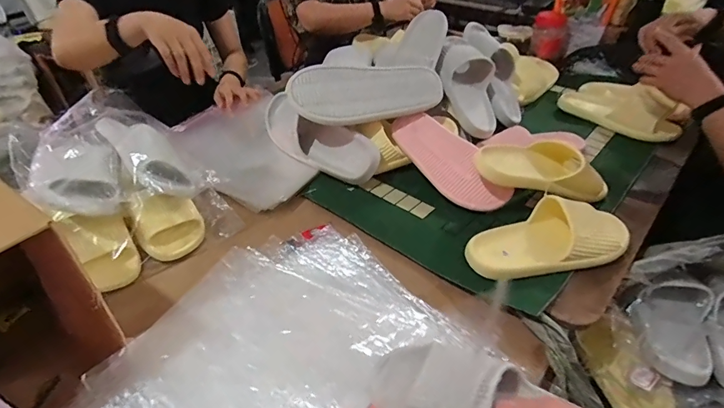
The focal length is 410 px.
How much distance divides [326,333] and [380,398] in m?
0.129

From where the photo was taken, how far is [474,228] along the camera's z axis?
698 mm

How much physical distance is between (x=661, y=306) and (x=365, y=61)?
78.9 cm

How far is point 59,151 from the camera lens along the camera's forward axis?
25.27 inches

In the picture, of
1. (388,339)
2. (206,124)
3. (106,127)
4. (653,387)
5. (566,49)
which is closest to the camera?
(388,339)

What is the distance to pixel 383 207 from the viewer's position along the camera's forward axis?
2.503ft

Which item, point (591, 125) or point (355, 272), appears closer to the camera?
point (355, 272)

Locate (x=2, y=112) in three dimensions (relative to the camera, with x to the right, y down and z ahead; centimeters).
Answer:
(-192.1, -49.1, 217.7)

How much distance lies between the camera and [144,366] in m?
0.480

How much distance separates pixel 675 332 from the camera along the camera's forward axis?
633mm

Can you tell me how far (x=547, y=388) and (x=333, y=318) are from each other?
0.901 feet

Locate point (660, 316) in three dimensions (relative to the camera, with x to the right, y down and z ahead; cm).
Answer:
(48.2, 18.1, 65.7)

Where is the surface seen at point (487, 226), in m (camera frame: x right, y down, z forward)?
(0.219, 0.039, 0.710)

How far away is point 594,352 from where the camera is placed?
2.165 ft

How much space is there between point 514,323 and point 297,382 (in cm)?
29.8

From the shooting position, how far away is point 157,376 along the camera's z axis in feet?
1.552

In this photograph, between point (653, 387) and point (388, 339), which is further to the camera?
point (653, 387)

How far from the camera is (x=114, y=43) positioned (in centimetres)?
77.4

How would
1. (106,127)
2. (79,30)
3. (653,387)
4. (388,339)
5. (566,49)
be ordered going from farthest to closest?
(566,49), (79,30), (106,127), (653,387), (388,339)

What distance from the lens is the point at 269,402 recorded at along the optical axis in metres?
0.466

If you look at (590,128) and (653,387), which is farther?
(590,128)

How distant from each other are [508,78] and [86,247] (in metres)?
1.002

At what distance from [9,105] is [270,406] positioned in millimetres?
2614
